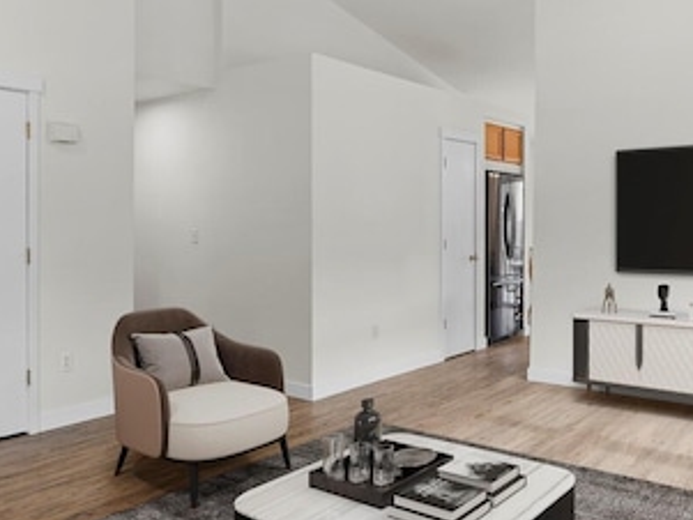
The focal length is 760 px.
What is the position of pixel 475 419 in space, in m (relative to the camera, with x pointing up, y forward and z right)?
(-0.96, 4.79, 0.78)

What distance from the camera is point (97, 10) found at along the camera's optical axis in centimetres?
463

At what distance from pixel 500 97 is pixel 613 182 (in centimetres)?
340

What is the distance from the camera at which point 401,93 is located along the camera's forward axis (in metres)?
6.07

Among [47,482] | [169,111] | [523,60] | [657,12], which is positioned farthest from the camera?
[523,60]

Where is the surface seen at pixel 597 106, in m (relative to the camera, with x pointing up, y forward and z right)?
(1.11, 5.45, 1.79)

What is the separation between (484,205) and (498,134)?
0.81 metres

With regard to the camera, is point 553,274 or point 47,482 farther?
point 553,274

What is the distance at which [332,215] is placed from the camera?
212 inches

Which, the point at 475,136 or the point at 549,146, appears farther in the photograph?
the point at 475,136

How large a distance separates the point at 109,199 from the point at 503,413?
9.37 ft

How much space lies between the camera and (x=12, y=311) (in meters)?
4.34

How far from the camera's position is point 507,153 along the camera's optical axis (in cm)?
773

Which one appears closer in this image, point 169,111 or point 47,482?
point 47,482

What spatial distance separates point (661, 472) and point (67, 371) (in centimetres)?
336

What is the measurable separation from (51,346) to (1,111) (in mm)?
1431

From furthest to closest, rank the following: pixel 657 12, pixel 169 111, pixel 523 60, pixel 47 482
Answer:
pixel 523 60
pixel 169 111
pixel 657 12
pixel 47 482

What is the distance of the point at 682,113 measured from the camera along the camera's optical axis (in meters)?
5.12

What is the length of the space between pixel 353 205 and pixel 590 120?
1.82 m

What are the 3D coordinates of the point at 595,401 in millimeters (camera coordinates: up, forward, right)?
(-931, 5275, 1656)

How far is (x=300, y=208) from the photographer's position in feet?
17.2

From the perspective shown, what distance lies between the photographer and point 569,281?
5650mm

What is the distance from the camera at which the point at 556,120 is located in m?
5.63
